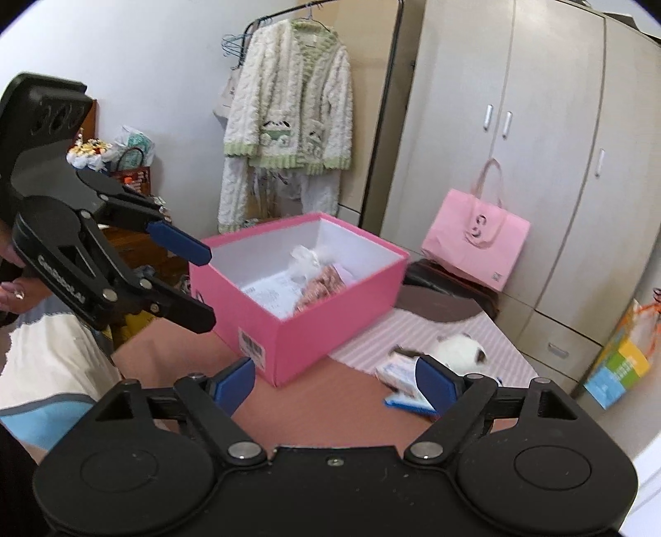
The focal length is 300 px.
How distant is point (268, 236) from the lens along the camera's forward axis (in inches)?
20.05

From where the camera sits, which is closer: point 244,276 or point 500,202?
point 244,276

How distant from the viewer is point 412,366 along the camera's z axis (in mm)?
377

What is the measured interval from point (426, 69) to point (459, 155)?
1.201ft

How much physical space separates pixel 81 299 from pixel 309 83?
4.101 ft

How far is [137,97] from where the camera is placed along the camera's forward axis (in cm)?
103.6

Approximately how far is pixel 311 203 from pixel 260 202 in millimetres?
426

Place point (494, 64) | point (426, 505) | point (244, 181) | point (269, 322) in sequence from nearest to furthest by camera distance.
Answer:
point (426, 505) → point (269, 322) → point (494, 64) → point (244, 181)

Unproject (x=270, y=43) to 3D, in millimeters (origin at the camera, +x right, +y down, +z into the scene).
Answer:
(-235, -917, 843)

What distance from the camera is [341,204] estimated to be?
148.4 centimetres

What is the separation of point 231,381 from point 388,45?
1462 mm

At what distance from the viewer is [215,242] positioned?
1.397 feet

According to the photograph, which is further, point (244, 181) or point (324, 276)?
point (244, 181)

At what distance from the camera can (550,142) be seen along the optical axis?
2.451 ft

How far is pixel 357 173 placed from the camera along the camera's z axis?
136.3cm

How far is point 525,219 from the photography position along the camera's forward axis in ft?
2.951

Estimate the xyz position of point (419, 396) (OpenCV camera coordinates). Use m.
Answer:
(0.101, 0.123, 0.343)

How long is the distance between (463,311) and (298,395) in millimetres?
417

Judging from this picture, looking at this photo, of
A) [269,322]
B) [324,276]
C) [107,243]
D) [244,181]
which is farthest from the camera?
[244,181]

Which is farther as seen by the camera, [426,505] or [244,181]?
[244,181]

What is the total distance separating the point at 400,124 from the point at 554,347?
1158mm

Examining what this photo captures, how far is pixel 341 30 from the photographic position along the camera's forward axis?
3.569 ft

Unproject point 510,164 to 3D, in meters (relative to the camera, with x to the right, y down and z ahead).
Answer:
(0.601, -0.438, 0.865)
